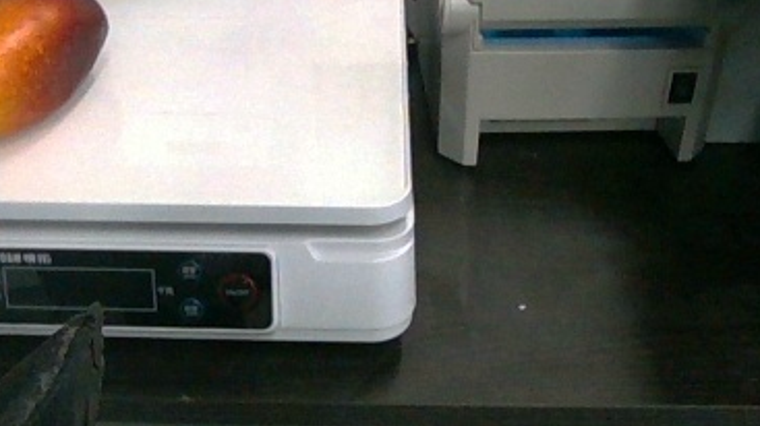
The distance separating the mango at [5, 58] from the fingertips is 330 mm.
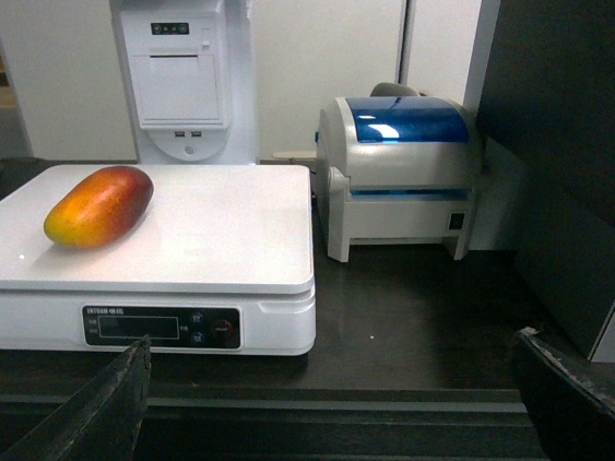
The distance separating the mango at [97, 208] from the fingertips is 328 mm.
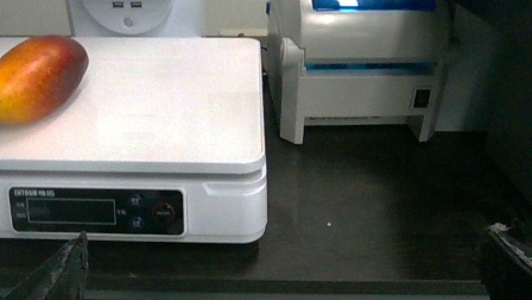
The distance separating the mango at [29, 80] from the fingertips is 327 mm.
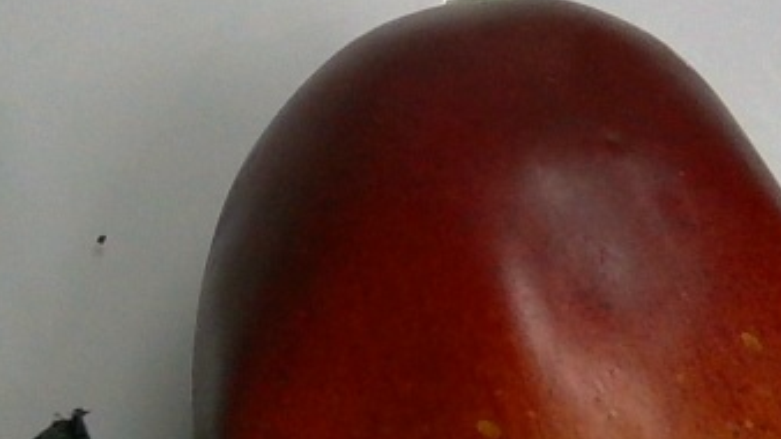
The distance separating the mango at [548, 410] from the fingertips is 36 mm.
